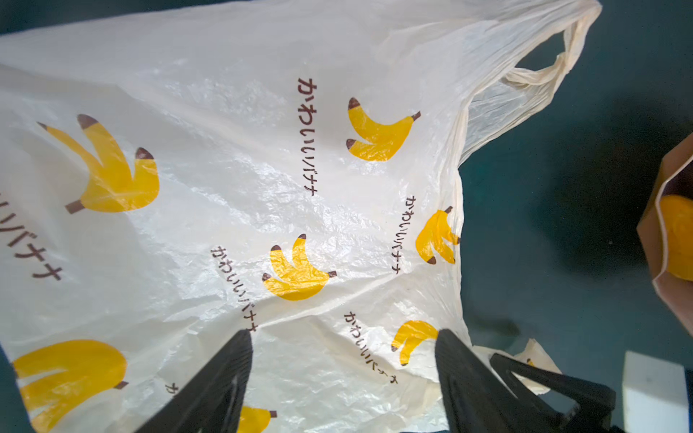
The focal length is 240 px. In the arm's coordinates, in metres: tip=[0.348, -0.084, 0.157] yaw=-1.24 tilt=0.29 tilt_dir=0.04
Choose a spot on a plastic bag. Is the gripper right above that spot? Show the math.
Plastic bag: pixel (234, 149)
Where the gripper would land: (329, 254)
Error right in the picture ≈ -0.062 m
Error up in the picture ≈ 0.077 m
Picture right, in the arm's axes = (cos(yaw), sin(yaw)) = (cos(-1.24), sin(-1.24)) = (0.325, -0.946)
Picture up, in the arm's axes = (-sin(yaw), cos(yaw)) = (0.946, 0.325)
Move = error right × picture right + error up × picture up = -0.062 × (0.325, -0.946) + 0.077 × (0.946, 0.325) = (0.053, 0.084) m
New position = tip + move = (0.348, -0.084) + (0.053, 0.084) = (0.401, 0.000) m
Distance to move = √(0.053² + 0.084²) = 0.099 m
Lined up (within 0.02 m)? 0.099 ≥ 0.02, so no
